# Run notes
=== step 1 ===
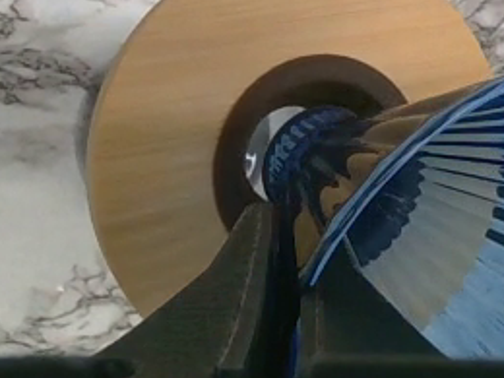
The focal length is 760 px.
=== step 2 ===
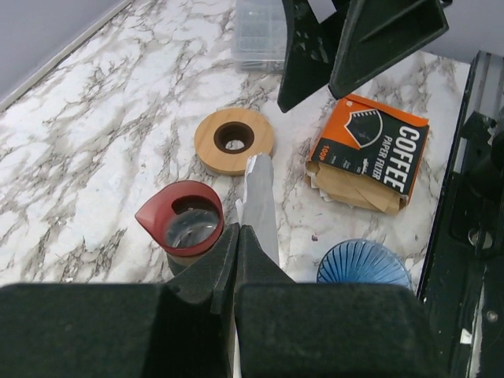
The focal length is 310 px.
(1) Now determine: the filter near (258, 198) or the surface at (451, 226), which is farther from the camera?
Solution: The surface at (451, 226) is farther.
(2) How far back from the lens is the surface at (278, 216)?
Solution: 430 millimeters from the camera.
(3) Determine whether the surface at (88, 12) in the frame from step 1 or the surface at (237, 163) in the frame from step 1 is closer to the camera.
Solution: Looks like the surface at (237, 163) in the frame from step 1.
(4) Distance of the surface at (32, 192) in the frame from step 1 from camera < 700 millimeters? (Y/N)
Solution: Y
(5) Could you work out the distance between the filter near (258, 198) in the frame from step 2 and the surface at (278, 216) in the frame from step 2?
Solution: roughly 264 millimeters
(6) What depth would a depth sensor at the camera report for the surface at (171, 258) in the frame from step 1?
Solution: I'd say 195 millimeters.
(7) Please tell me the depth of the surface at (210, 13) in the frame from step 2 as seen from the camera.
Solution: 664 millimeters.
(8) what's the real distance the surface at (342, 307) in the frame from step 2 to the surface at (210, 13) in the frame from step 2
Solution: I'd say 756 millimeters.
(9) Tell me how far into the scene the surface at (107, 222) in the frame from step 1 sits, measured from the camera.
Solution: I'd say 188 millimeters.
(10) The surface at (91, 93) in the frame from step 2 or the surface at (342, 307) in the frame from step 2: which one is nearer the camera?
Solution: I'd say the surface at (342, 307) in the frame from step 2.
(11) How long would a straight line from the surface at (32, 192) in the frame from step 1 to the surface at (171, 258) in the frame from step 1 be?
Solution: Best guess: 144 millimeters.
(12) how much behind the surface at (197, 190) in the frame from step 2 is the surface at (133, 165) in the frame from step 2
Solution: It's 155 millimeters deeper.
